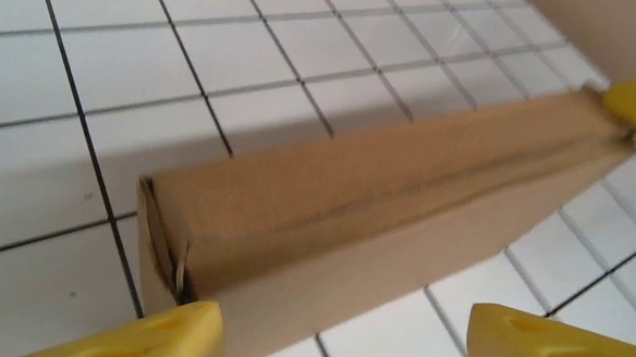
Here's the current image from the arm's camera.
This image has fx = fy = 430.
Q1. How far are the tips of the gripper jaws from the box at (363, 197)? Give it in mm.
A1. Approx. 67 mm.

